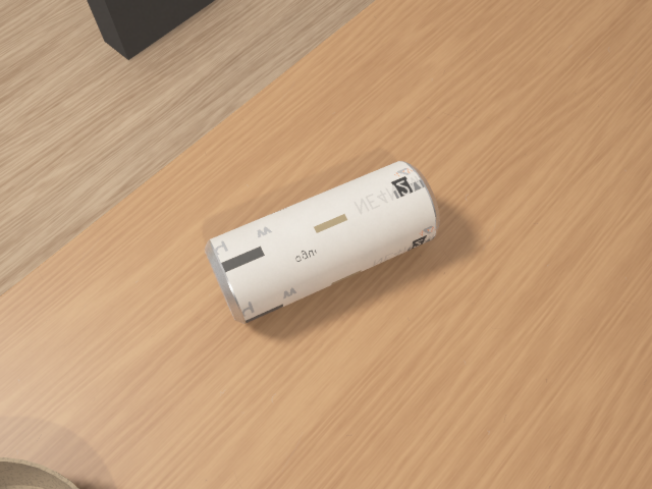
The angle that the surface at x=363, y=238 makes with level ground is 45°.
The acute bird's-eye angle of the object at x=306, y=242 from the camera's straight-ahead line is 65°.
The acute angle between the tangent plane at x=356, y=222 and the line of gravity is 67°.
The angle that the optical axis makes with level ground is 62°.
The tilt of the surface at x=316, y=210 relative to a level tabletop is 15°.
